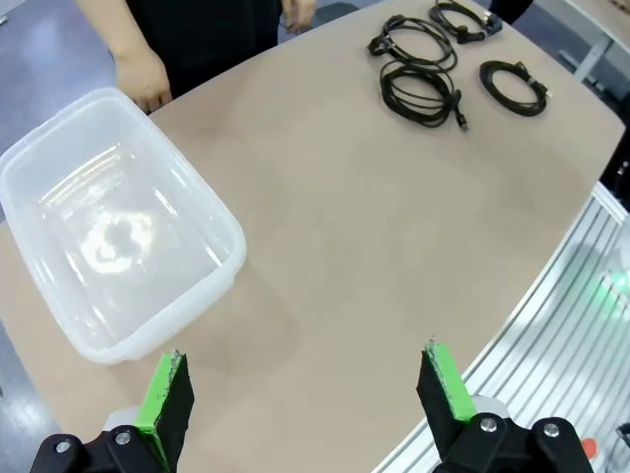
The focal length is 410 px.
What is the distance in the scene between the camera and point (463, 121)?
67.0 cm

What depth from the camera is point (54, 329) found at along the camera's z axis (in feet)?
1.471

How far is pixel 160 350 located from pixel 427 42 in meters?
0.751

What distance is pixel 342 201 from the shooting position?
0.578 meters

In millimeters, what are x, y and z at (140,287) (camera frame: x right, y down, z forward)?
(-217, 62, 485)

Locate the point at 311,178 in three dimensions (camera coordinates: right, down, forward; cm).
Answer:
(-0.6, -8.2, 58.9)

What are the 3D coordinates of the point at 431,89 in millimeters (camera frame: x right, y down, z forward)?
(214, -269, 707)

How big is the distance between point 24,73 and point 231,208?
2211 millimetres

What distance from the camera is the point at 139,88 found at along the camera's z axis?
58.7cm

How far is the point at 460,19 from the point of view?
0.843 meters

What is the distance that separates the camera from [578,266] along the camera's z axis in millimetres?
749

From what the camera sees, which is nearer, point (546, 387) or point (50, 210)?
point (50, 210)

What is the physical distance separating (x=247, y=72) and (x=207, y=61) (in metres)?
0.135

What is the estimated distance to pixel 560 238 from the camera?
597 mm

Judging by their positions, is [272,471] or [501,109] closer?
[272,471]

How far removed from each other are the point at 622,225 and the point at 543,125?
0.369m

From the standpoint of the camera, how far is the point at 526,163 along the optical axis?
65.6 centimetres

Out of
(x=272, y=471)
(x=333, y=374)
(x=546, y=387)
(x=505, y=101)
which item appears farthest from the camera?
(x=505, y=101)

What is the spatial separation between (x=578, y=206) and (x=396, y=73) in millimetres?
401

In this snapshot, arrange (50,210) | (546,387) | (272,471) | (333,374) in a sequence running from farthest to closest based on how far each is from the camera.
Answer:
1. (546,387)
2. (50,210)
3. (333,374)
4. (272,471)

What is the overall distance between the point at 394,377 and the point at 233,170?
14.01 inches

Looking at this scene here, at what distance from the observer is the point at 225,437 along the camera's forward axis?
0.425 metres

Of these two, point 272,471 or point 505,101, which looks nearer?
point 272,471
